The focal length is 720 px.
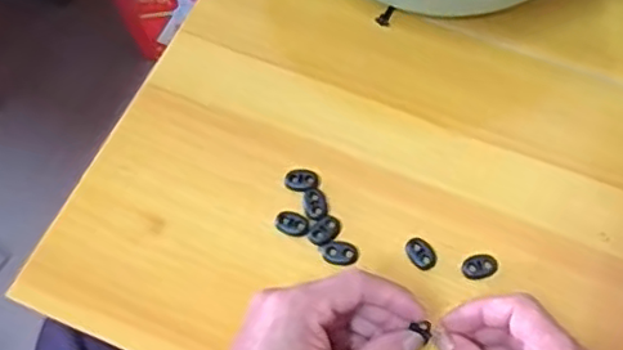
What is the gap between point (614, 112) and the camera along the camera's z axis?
1.700ft

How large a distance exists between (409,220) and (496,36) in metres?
0.169

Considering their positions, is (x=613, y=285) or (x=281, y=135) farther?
(x=281, y=135)

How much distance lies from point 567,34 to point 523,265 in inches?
7.51

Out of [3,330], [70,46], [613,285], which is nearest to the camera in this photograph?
[613,285]

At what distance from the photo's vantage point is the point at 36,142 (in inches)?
43.44

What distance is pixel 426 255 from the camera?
0.457 metres

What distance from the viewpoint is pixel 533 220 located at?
45.5cm

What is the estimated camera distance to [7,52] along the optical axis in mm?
1123

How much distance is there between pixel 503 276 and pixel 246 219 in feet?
0.555

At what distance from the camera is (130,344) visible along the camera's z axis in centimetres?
47.2

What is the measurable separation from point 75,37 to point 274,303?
89.8 centimetres

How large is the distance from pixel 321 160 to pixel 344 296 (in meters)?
0.131

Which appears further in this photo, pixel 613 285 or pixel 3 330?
pixel 3 330

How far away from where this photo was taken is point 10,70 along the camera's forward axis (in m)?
1.147

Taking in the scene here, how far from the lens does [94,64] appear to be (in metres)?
1.201

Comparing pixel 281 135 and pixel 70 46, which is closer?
pixel 281 135

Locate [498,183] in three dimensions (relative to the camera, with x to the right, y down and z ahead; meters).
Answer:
(0.124, 0.006, 0.468)

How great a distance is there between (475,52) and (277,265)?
0.733 feet

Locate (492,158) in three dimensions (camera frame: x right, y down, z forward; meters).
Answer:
(0.122, -0.011, 0.475)

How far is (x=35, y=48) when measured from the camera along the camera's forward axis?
1.144 metres

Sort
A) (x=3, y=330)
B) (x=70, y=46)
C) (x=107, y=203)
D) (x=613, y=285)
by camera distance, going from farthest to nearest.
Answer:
(x=70, y=46) > (x=3, y=330) > (x=107, y=203) > (x=613, y=285)

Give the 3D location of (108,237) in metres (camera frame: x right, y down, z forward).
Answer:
(-0.129, 0.040, 0.481)
